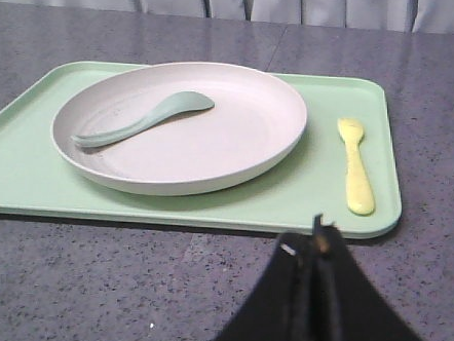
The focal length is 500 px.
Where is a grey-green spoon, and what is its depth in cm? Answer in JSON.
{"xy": [145, 118], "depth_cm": 49.1}
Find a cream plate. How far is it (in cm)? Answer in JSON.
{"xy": [182, 125], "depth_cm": 49.6}
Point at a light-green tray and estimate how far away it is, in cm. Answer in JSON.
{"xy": [16, 163], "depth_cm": 44.2}
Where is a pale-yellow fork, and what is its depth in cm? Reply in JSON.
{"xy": [354, 163], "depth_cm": 44.8}
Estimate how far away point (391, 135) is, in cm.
51.0
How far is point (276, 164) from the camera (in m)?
0.451
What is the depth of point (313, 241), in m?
0.106
